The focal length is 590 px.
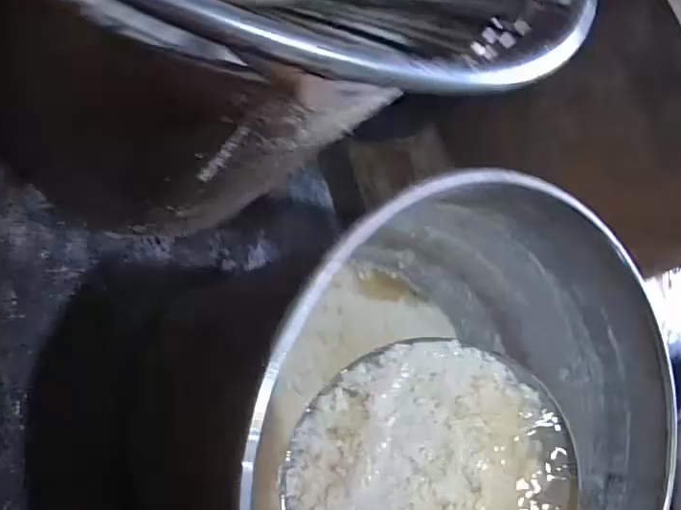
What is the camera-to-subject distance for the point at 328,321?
3.690 feet

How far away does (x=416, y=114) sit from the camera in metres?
1.479

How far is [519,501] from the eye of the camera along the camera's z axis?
0.518m

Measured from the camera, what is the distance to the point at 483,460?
0.517 metres

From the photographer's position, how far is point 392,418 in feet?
1.720

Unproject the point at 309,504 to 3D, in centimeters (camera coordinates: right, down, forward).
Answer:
(-2.5, 22.3, 49.6)

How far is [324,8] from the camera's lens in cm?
75.1

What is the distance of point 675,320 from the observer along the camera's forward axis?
91.31 inches

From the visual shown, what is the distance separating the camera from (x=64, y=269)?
1160mm

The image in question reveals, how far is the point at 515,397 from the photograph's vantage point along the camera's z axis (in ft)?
1.773
